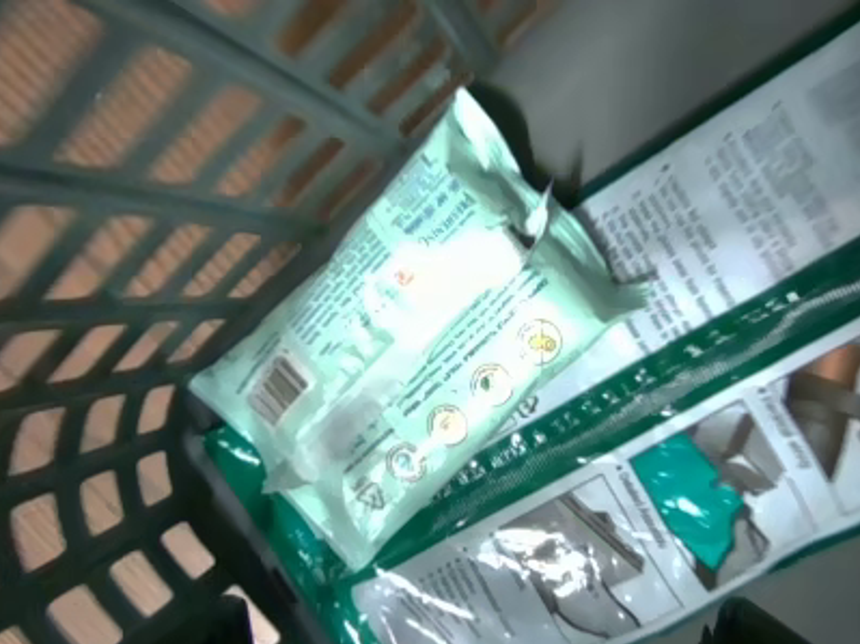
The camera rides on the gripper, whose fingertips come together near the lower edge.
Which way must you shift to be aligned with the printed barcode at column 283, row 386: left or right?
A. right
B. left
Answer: B
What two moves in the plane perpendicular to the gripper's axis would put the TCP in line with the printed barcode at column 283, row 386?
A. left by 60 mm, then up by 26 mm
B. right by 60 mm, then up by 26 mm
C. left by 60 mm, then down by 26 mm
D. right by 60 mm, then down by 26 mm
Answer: C
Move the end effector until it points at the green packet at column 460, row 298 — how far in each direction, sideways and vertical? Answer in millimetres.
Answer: Left by 3 mm, then up by 6 mm
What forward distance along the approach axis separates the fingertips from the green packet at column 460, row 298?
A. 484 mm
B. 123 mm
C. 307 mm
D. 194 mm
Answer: B
